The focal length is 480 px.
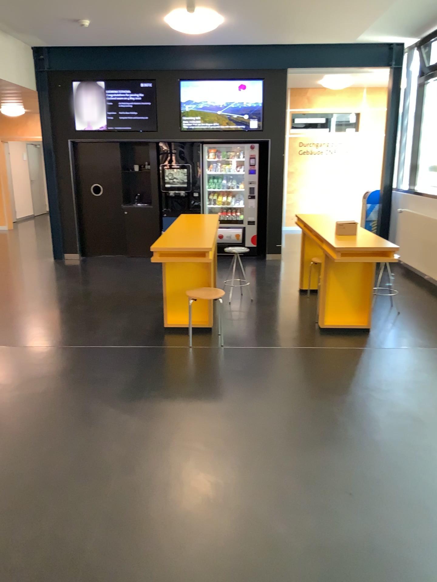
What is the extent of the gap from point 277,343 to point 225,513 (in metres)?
2.22

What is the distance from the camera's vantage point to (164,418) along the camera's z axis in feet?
10.0

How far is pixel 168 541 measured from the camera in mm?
2072

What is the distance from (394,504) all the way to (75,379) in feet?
7.58

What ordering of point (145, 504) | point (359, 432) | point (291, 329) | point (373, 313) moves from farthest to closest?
point (373, 313)
point (291, 329)
point (359, 432)
point (145, 504)

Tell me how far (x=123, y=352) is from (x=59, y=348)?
57cm

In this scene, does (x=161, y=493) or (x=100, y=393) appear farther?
(x=100, y=393)

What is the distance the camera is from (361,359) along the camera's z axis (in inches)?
156

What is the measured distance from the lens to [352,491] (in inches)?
93.7

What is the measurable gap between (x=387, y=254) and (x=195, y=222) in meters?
1.62

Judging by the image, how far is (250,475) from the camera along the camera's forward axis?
98.6 inches

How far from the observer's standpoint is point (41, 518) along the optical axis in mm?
2203

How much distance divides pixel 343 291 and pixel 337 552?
277 centimetres

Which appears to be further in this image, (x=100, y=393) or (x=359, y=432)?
(x=100, y=393)

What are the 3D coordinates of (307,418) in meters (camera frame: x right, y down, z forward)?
(0.57, 0.85, 3.06)

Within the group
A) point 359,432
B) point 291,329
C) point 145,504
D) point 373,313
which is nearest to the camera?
point 145,504

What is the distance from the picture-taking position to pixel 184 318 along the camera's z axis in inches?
183

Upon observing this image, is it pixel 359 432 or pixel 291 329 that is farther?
pixel 291 329

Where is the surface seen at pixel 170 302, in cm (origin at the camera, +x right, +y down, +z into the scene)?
(-45, 17, 461)

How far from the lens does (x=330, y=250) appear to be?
400cm

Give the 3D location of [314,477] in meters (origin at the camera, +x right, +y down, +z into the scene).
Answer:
(0.50, 0.99, 2.49)

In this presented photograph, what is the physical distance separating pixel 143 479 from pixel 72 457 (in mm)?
456

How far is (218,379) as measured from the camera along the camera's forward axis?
361cm
